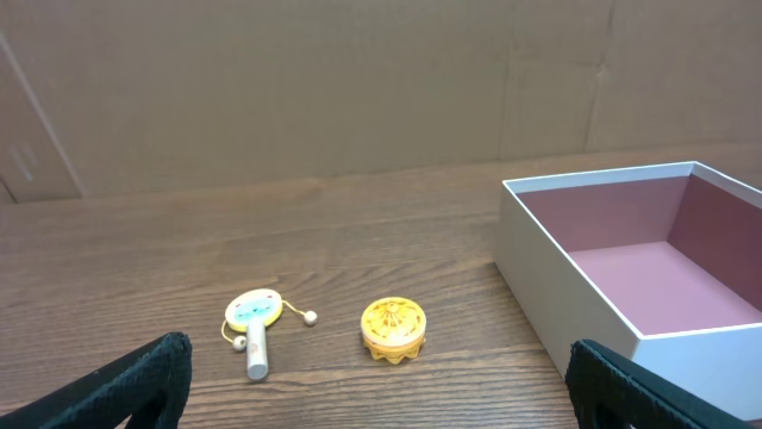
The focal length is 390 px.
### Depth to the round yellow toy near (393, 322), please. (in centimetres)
30.5

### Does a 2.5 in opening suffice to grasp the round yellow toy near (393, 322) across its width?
yes

